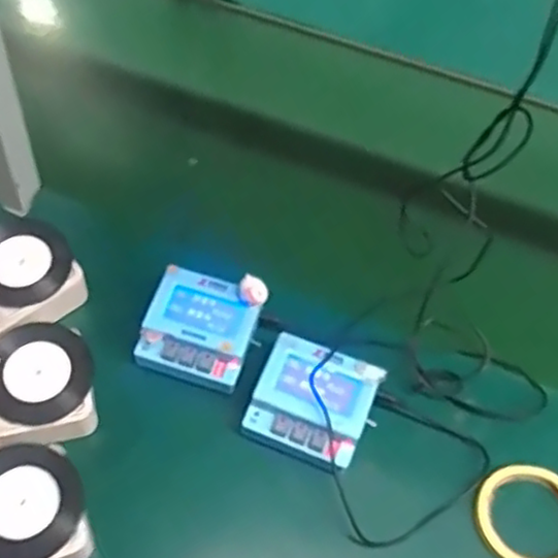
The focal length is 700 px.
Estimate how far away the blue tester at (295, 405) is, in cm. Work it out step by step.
Opposite edges: (257, 379), (366, 424)
Real size ≈ 10.8 cm
Size in the image = sqrt((366 - 257)^2 + (424 - 379)^2) = 118 px
Distance = focal length * real size / size in the image = 700 * 10.8 / 118 = 64.1 cm
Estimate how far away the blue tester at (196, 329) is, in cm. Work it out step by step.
Opposite edges: (146, 311), (249, 346)
Real size ≈ 10.6 cm
Size in the image = sqrt((249 - 146)^2 + (346 - 311)^2) = 109 px
Distance = focal length * real size / size in the image = 700 * 10.6 / 109 = 68.1 cm
